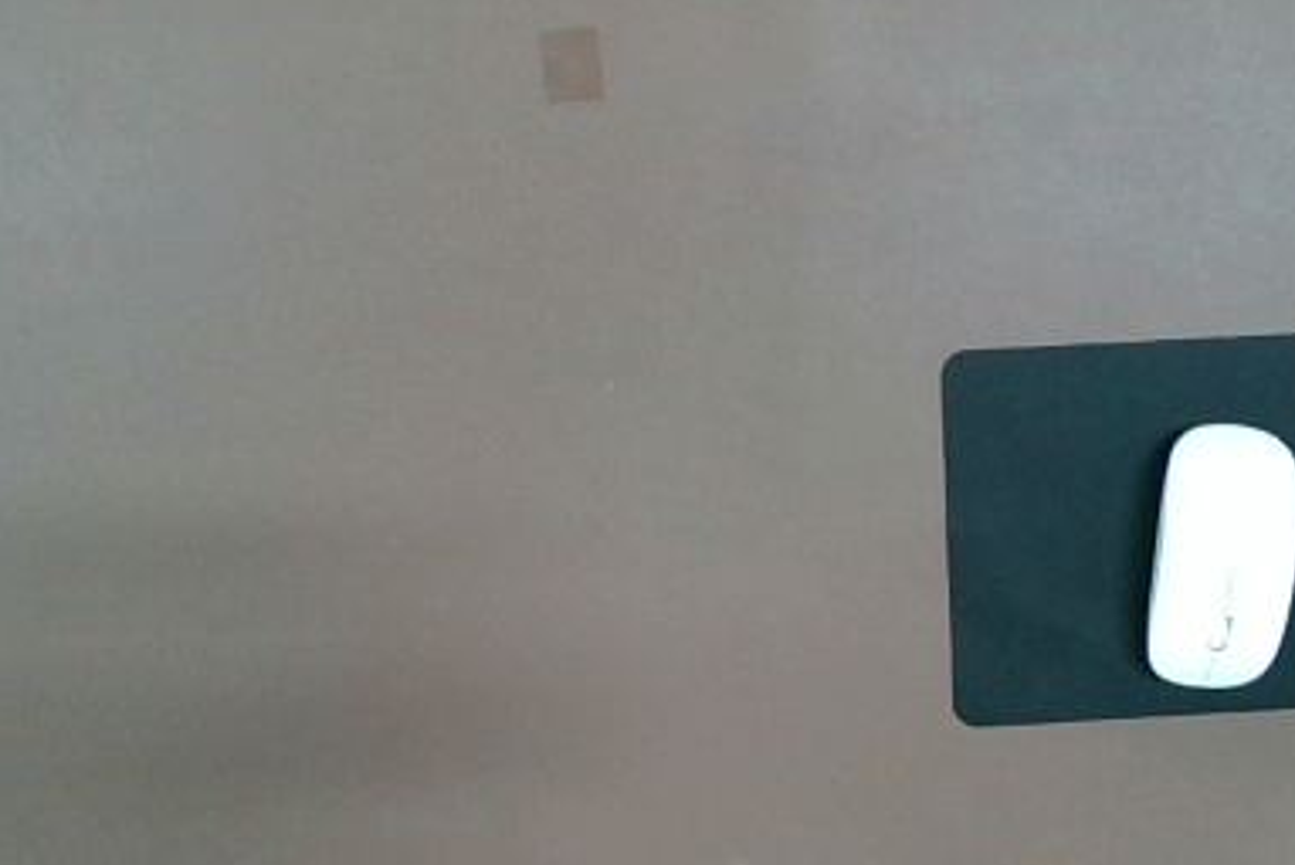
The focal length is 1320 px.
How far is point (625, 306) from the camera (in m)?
0.55
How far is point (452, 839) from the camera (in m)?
0.57
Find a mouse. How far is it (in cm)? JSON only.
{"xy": [1225, 558], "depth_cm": 55.3}
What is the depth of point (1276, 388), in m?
0.56
